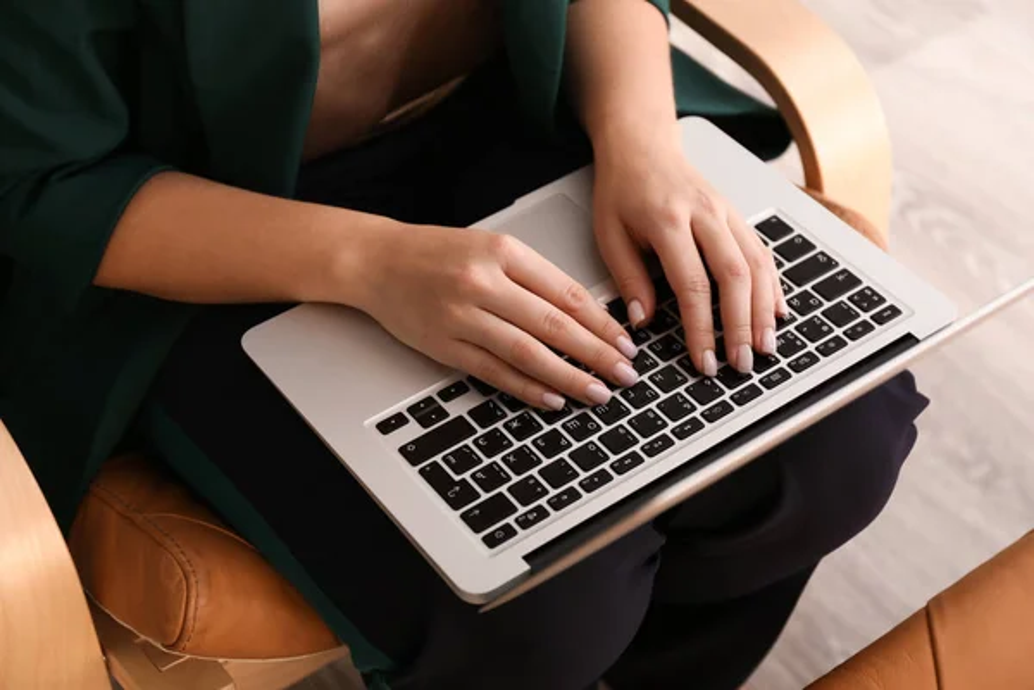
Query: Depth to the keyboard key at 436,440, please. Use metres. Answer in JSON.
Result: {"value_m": 0.999}
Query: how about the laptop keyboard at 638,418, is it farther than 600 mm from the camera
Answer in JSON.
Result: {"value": true}
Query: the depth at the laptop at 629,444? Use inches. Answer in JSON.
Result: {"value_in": 39.1}
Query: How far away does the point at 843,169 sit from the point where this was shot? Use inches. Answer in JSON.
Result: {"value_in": 48.3}
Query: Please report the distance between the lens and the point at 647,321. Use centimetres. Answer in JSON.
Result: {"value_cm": 104.8}
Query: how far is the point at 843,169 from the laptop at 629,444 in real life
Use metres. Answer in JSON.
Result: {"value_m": 0.317}
